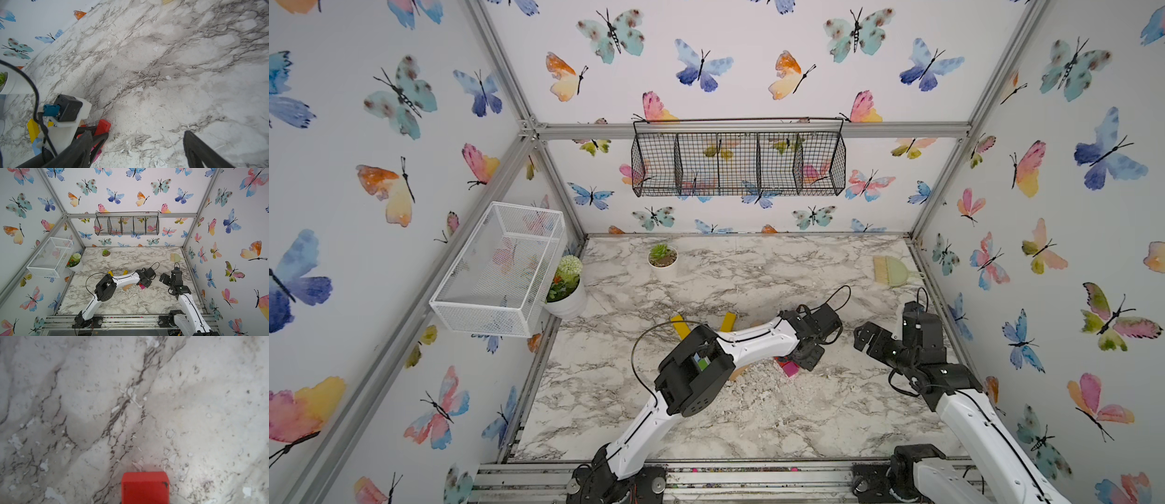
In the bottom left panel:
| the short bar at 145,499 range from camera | 7.7 cm. |
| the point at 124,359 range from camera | 9.5 cm. |
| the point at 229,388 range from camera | 9.0 cm. |
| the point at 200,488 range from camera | 9.2 cm. |
